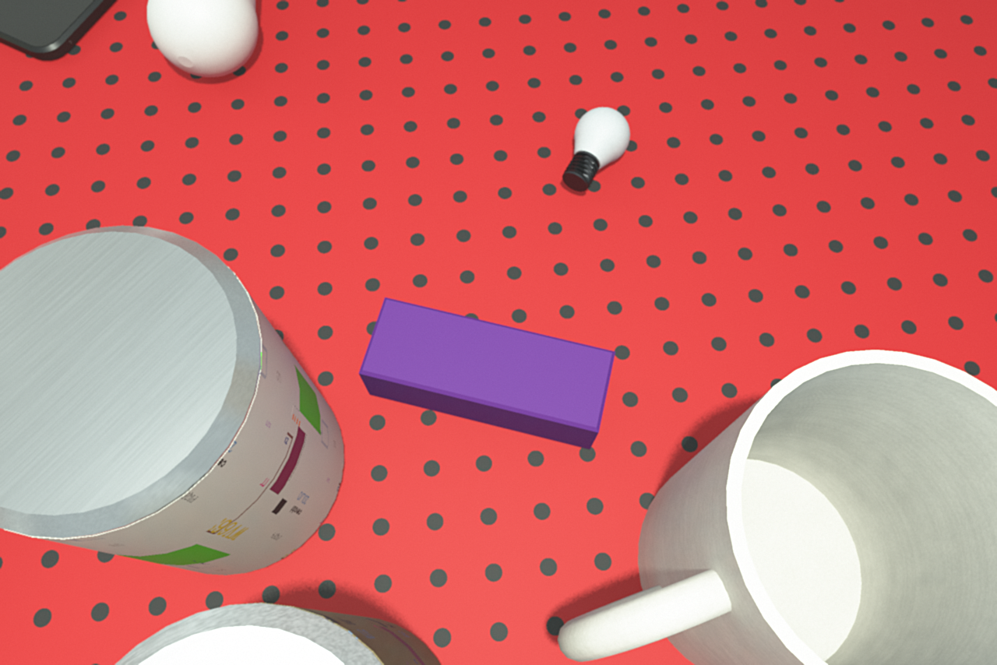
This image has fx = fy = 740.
What is the length of the bulb at pixel (596, 146) at its widest or tallest, whichever is longer?
1) 3.4 cm
2) 7.1 cm
1
Check whether the bulb at pixel (596, 146) measures more than 3 cm from side to side.
1) No
2) Yes
1
Ignore everything else; how wide is the block?
1) 3.5 cm
2) 1.9 cm
1
So how long's the block?
1) 15.4 cm
2) 8.3 cm
2
